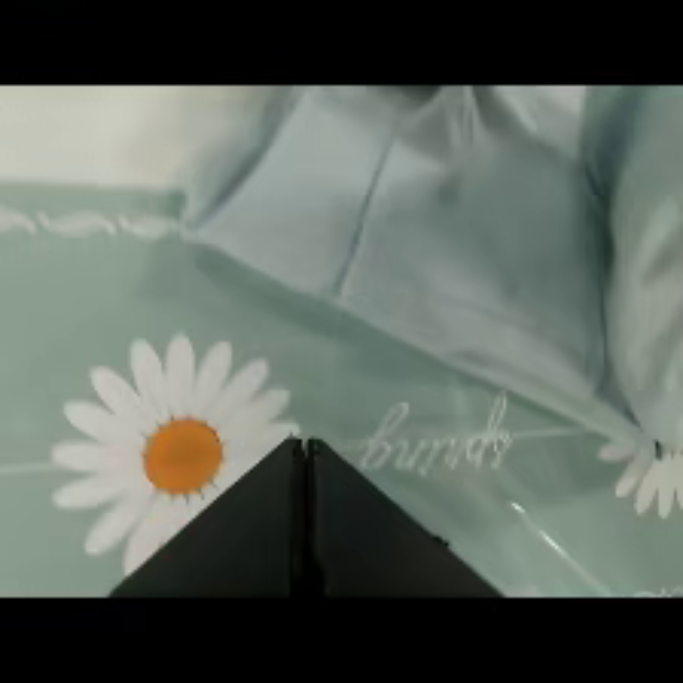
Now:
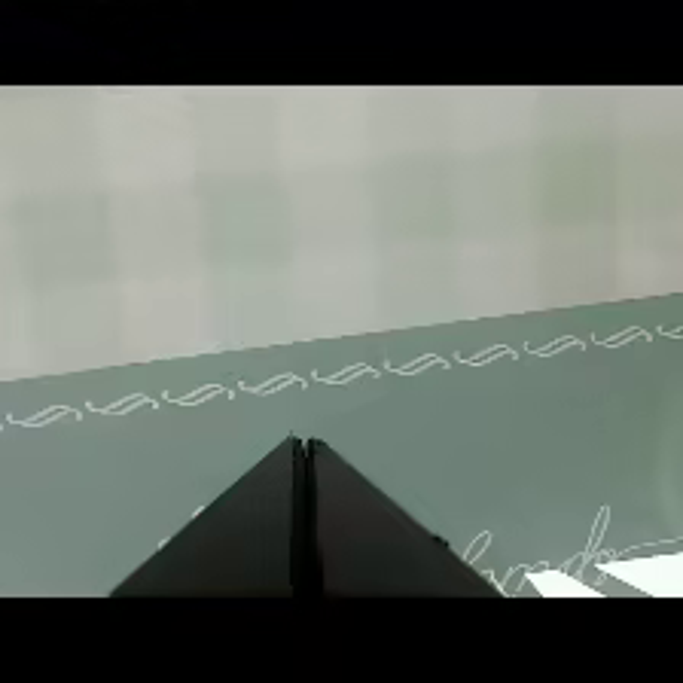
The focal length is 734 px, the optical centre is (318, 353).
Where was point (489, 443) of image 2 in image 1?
[408, 313]
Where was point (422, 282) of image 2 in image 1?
[363, 149]
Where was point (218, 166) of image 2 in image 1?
out of view
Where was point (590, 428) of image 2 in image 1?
[491, 314]
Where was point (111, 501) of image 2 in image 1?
[37, 314]
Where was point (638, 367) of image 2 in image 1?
[532, 265]
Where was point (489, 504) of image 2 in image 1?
[404, 374]
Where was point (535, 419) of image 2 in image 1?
[448, 297]
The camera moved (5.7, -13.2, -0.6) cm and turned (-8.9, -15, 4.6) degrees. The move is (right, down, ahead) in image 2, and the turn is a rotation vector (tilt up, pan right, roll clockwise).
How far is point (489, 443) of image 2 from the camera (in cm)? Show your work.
Same point in image 1: (408, 313)
Lens distortion: small
Corrected for the turn = (408, 313) rotated by (8.9, 15, -4.6) degrees = (610, 173)
Disparity in y = 173 - 443 = -270 px
Pixels from centre = 173 - 353 = -180 px
Depth = (focal length * move down - pixels from centre * move ahead) / disparity = (734 * (-13.2) - (-180) * (-0.6)) / (-270) = (-9688.8 - 108) / (-270) = -9796.8 / (-270) = 36.3 cm
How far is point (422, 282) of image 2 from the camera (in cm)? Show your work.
Same point in image 1: (363, 149)
Lens distortion: small
Corrected for the turn = (363, 149) rotated by (8.9, 15, -4.6) degrees = (549, -7)
Disparity in y = -7 - 282 = -289 px
Pixels from centre = -7 - 353 = -360 px
Depth = (focal length * move down - pixels from centre * move ahead) / disparity = (734 * (-13.2) - (-360) * (-0.6)) / (-289) = (-9688.8 - 216) / (-289) = -9904.8 / (-289) = 34.3 cm
